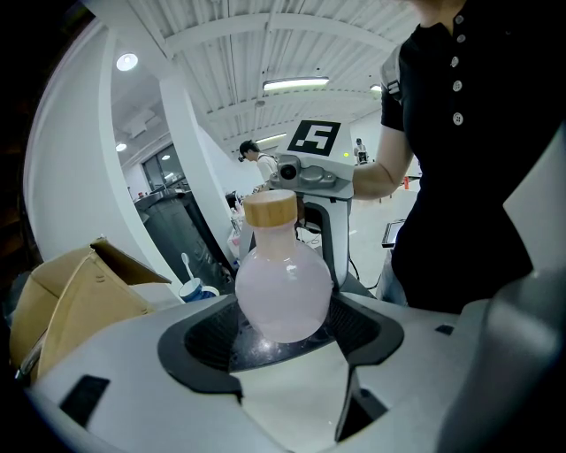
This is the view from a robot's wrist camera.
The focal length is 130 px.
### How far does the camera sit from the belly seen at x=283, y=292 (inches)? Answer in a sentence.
From where the picture was taken, the belly seen at x=283, y=292 is about 3.3 inches away.

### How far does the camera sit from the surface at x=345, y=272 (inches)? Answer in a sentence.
From where the picture was taken, the surface at x=345, y=272 is about 4.0 inches away.

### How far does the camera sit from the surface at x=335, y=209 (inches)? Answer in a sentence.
From where the picture was taken, the surface at x=335, y=209 is about 5.1 inches away.

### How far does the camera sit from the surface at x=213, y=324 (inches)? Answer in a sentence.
From where the picture was taken, the surface at x=213, y=324 is about 2.7 inches away.

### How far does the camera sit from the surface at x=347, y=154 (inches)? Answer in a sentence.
From where the picture was taken, the surface at x=347, y=154 is about 4.6 inches away.

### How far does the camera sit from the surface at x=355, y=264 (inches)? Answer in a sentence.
From where the picture was taken, the surface at x=355, y=264 is about 56.2 inches away.

